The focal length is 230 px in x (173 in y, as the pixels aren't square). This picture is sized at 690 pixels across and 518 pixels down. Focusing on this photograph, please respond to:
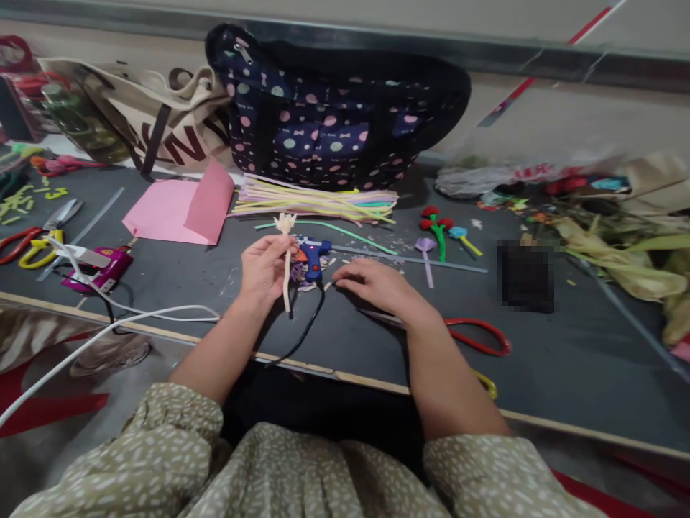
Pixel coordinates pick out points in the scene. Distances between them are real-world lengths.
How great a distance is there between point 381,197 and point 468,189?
204mm

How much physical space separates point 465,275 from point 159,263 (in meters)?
0.568

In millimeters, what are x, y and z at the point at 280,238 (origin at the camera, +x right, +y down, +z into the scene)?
(-82, -35, 280)

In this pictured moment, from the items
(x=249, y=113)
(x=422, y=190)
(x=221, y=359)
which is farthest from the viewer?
(x=422, y=190)

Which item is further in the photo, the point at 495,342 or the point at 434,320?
the point at 495,342

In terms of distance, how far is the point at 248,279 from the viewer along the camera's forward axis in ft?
0.910

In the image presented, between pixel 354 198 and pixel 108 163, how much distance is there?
23.37 inches

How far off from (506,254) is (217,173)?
56.8 centimetres

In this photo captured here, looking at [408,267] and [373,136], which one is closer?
[373,136]

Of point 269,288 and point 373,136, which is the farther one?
point 373,136

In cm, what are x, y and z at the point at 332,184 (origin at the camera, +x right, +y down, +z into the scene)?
(-2.9, -21.1, 49.6)

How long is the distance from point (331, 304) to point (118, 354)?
2.942 ft

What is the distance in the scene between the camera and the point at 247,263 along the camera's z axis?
0.284 meters

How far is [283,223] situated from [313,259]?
0.141 m

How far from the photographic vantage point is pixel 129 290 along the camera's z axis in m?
0.309

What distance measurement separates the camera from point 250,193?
16.19 inches

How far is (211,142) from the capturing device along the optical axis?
16.61 inches

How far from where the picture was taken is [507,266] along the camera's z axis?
0.496 m

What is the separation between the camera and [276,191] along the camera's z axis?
0.433m

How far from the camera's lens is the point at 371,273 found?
330 mm

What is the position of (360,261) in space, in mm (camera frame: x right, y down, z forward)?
(21, 6, 371)

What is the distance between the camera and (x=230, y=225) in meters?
0.418

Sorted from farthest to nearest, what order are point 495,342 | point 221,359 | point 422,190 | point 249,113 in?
point 422,190, point 495,342, point 249,113, point 221,359
